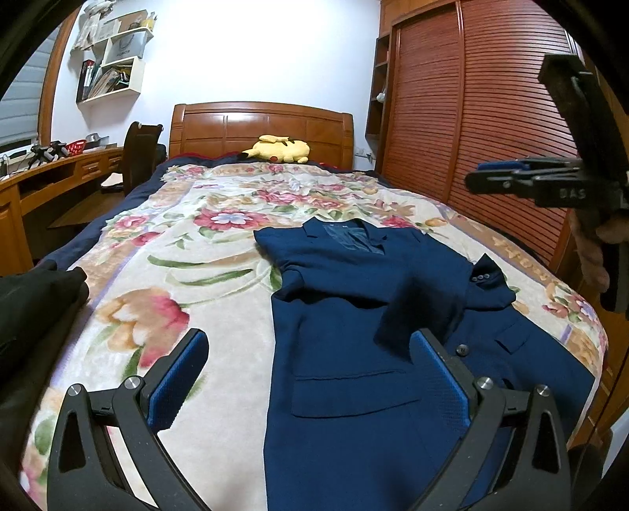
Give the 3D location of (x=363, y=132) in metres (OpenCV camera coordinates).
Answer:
(0.464, -1.118, 1.814)

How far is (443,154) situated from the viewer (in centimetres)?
102.3

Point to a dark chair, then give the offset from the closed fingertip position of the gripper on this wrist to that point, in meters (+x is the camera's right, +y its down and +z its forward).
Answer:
[142,153], offset (-0.862, -0.606, 0.813)

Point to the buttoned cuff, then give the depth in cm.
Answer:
(486, 277), 38.9 cm

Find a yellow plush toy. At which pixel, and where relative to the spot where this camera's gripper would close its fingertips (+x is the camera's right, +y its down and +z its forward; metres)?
(279,150), offset (-0.187, -0.774, 1.325)

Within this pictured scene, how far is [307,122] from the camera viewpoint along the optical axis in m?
1.612

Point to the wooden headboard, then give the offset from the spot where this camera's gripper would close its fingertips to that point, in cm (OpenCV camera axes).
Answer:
(260, 130), offset (-34.8, -99.6, 140.2)

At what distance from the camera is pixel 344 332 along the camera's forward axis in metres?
0.280

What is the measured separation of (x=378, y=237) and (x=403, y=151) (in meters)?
1.085

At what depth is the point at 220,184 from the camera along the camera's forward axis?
1.015m

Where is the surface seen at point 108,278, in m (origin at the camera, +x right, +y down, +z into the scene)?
(-0.346, 0.025, 0.315)

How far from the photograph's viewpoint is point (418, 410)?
0.185m

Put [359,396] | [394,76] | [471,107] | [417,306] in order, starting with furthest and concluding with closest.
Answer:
1. [394,76]
2. [471,107]
3. [417,306]
4. [359,396]

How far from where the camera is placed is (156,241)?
450 millimetres

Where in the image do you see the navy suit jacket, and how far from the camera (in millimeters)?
[354,377], 220 millimeters

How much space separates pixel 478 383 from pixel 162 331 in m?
0.304

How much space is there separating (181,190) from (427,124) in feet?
4.312

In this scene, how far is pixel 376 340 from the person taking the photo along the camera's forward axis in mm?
272

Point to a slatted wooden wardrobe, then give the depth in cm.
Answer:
[472, 118], 78.5 cm

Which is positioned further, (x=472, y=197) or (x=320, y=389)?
(x=472, y=197)

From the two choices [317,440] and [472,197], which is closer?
[317,440]

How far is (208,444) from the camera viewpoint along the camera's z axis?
0.478 feet

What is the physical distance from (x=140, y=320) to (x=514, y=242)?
1.030 metres
